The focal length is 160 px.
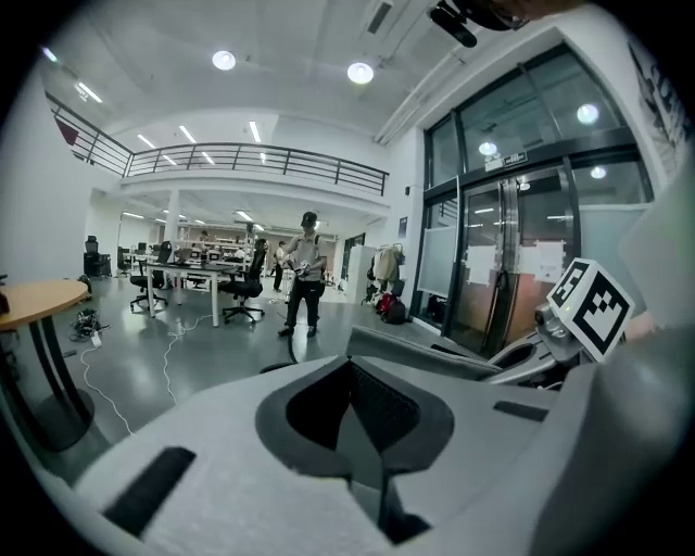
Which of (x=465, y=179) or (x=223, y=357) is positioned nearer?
(x=223, y=357)

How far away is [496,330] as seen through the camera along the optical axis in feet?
5.415

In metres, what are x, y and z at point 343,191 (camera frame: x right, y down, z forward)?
(-0.078, -2.041, 3.627)

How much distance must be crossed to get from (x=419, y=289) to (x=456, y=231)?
138.9 cm

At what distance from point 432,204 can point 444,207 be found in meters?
0.341

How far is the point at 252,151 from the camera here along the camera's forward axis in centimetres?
308.6

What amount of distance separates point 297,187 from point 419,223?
283.5 cm

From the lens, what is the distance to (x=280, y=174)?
3182 millimetres

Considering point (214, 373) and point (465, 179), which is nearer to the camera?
point (214, 373)

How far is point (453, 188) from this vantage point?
241.7 centimetres

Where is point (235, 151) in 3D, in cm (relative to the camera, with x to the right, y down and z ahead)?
(-275.7, -311.4, 297.0)

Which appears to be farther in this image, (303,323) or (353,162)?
(353,162)

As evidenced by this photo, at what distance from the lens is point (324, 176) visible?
3619 mm

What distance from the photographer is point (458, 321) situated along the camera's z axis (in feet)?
7.436

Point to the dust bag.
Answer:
[430, 354]

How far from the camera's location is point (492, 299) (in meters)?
1.772

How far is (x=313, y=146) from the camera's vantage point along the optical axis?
11.744ft

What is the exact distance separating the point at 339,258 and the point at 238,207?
3694mm
